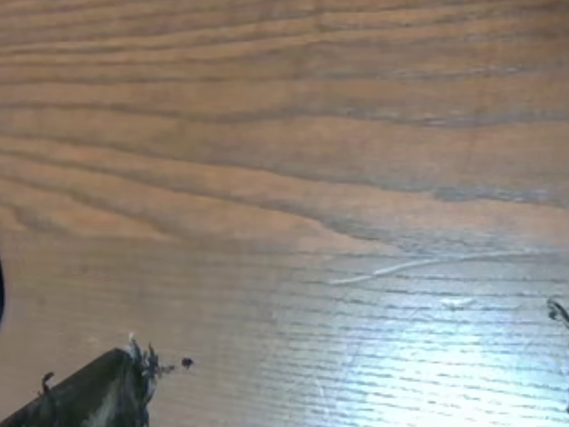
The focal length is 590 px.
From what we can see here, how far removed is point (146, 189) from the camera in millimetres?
273

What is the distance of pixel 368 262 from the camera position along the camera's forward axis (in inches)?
8.88

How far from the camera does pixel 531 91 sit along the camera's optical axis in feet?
0.614

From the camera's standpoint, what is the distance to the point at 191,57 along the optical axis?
9.86 inches

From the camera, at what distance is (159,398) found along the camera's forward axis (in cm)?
28.9

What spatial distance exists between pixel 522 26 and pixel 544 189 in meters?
0.055

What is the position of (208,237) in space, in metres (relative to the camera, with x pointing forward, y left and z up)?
(0.261, 0.032, -0.010)

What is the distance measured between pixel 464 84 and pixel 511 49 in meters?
0.019

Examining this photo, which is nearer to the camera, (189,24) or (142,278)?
(189,24)

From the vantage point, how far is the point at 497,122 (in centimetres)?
19.4

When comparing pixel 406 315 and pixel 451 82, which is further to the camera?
pixel 406 315

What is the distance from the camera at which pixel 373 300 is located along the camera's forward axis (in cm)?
22.7

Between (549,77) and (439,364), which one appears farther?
(439,364)

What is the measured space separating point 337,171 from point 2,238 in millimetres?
198

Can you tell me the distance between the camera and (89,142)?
286 mm

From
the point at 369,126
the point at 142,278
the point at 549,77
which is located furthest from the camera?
the point at 142,278

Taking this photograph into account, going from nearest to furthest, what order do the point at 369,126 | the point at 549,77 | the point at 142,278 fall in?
1. the point at 549,77
2. the point at 369,126
3. the point at 142,278

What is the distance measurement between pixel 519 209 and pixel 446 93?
0.047 meters

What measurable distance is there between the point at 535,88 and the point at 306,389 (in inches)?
5.88

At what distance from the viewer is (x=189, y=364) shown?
0.907 ft

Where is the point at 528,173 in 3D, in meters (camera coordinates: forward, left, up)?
(0.192, -0.082, 0.013)

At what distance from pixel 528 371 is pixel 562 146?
0.261ft

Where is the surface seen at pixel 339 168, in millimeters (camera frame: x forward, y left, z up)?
(226, -21, 18)
